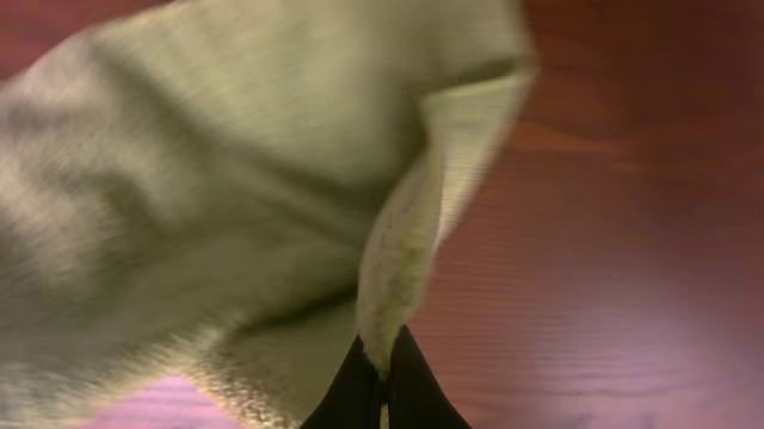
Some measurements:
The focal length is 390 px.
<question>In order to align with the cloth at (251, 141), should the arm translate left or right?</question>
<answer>Left</answer>
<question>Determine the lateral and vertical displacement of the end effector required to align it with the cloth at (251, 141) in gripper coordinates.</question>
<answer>Left: 2.5 in, up: 1.0 in</answer>
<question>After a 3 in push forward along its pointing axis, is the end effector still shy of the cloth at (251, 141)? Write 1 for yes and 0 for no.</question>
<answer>1</answer>
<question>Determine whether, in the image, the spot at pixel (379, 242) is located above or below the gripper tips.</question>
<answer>Above</answer>
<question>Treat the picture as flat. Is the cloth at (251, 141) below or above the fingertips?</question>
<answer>Above</answer>
